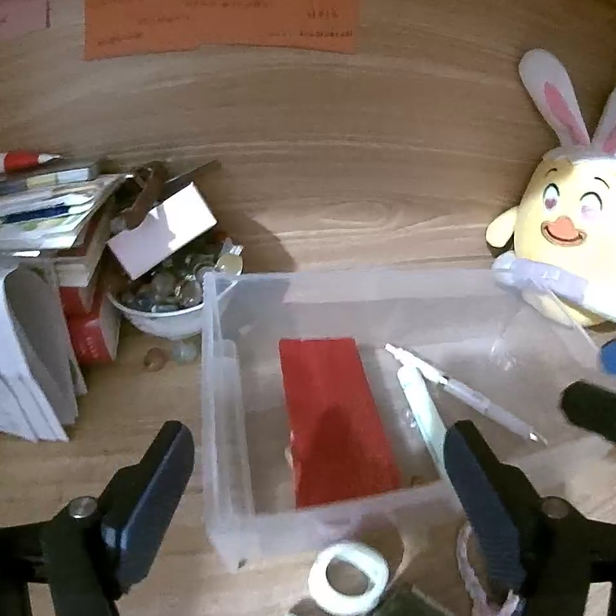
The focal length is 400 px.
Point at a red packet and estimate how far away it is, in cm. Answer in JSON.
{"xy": [336, 416], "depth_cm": 23.0}
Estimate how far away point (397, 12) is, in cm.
24.8
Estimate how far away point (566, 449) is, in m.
0.172
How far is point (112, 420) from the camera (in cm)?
24.6
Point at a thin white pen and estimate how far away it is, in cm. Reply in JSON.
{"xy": [463, 390], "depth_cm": 27.7}
